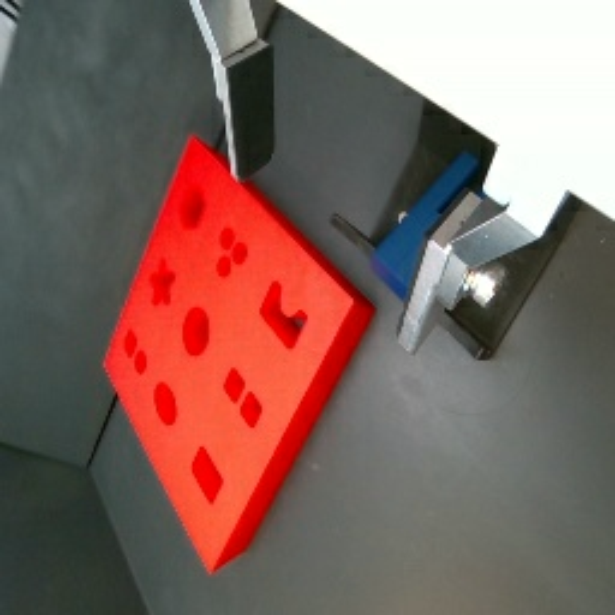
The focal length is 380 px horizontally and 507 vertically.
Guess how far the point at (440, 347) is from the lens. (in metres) The point at (440, 347) is at a depth of 0.294 meters.
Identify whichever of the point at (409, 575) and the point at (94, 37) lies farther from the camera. Of the point at (409, 575) and the point at (94, 37), the more remote from the camera is the point at (94, 37).
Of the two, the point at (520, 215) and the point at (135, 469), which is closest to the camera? Comparing how far the point at (520, 215) and the point at (135, 469) are from the camera, the nearer is the point at (520, 215).
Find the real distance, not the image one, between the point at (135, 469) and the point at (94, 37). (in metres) The estimated distance from the point at (94, 37) to the point at (135, 469) is 0.373 meters.
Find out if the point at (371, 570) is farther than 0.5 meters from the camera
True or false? False.
